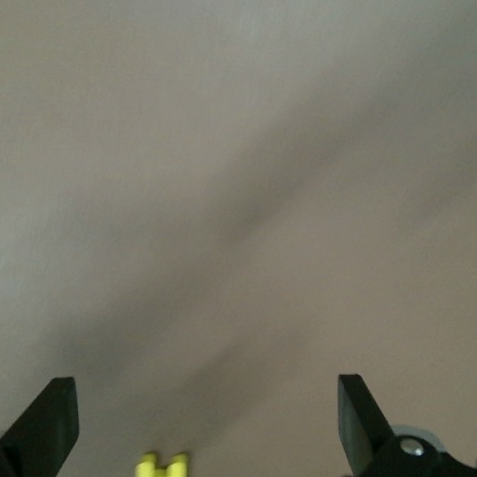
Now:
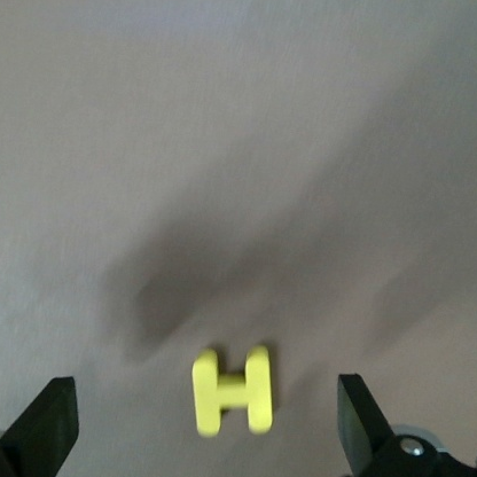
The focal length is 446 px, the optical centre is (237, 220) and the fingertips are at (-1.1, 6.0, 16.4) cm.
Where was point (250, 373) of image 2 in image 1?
[174, 470]
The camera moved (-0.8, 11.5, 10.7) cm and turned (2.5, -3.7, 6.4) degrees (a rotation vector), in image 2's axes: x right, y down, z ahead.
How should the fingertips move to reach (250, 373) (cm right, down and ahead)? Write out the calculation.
In image 1: (174, 470)
Lens distortion: small
Without the rotation = (174, 470) rotated by (-2.5, 3.7, -6.4) degrees = (232, 499)
Shift in y = 499 - 373 = 126 px
Pixels from centre = 499 - 220 = 279 px
Depth = (focal length * move down - pixels from centre * move ahead) / shift = (446 * 11.5 - 279 * 10.7) / 126 = (5129 - 2985.3) / 126 = 2143.7 / 126 = 17.0 cm
Right of the camera = (x - centre x) * depth / focal length = (250 - 237) * 17.0 / 446 = 0.5 cm
Down from the camera = (y - centre y) * depth / focal length = (373 - 220) * 17.0 / 446 = 5.8 cm
Offset = (right, down, depth) - fingertips = (0.5, 5.8, 17.0) - (-1.1, 6.0, 16.4) = (1.6, -0.2, 0.6) cm
Between the fingers? maybe
